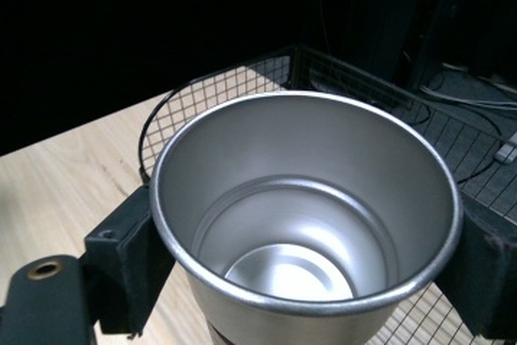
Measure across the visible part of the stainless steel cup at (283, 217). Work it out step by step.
Physical span ≈ 6.8 cm
Opposite edges: (153, 217), (462, 217)
Span in the image = 462 - 153 = 309 px
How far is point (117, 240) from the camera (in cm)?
6.3
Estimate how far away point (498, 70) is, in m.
1.871
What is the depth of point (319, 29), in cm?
158.7
